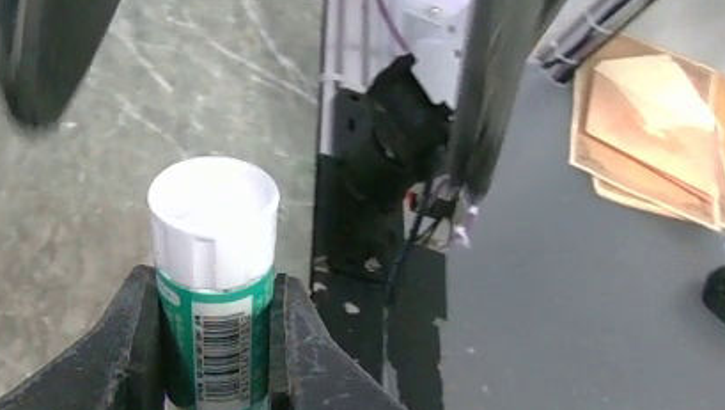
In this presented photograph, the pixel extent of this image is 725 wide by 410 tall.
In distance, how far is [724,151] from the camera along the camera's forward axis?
3.185ft

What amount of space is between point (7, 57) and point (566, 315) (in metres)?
0.70

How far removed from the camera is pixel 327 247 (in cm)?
63.8

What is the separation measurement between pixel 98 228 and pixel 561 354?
0.42 m

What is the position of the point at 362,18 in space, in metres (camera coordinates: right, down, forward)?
(-0.003, -0.200, 0.827)

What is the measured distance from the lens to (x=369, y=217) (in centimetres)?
67.3

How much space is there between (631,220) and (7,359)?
0.65 meters

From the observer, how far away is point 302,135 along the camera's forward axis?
2.295 feet

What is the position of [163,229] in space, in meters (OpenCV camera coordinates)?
(-0.029, 0.004, 0.108)

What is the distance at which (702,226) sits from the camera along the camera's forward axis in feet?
3.02

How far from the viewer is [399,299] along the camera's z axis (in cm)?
65.2

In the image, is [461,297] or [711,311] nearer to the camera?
[461,297]

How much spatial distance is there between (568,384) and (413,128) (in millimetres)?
279

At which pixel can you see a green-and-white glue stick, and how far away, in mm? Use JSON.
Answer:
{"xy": [215, 220], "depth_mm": 109}

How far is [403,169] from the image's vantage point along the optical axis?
0.63 metres

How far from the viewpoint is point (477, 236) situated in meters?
0.74

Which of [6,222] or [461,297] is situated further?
[461,297]

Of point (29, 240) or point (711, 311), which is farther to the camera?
point (711, 311)
